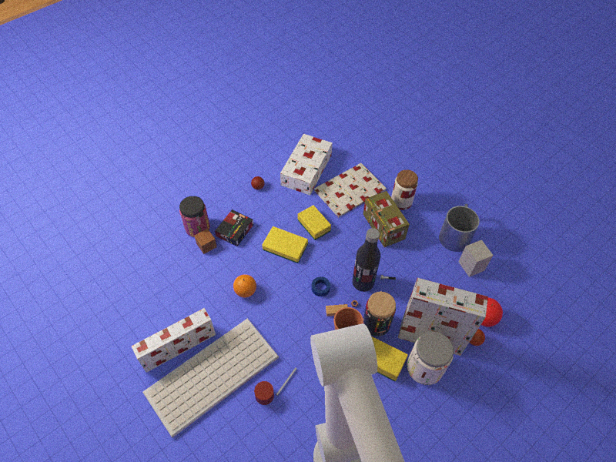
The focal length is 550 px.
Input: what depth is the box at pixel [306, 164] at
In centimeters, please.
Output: 162 cm
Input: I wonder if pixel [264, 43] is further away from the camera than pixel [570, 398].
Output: yes
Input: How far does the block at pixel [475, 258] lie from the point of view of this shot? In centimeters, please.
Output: 142 cm
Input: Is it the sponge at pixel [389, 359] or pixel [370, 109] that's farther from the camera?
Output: pixel [370, 109]
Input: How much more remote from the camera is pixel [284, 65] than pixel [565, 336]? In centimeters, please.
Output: 58 cm
